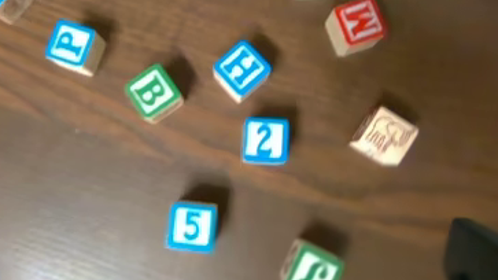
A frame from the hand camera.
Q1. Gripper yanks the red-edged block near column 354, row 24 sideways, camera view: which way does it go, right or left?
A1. left

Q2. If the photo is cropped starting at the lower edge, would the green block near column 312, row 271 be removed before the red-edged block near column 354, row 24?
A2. yes

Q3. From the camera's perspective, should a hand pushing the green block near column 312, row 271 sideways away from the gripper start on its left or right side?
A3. left

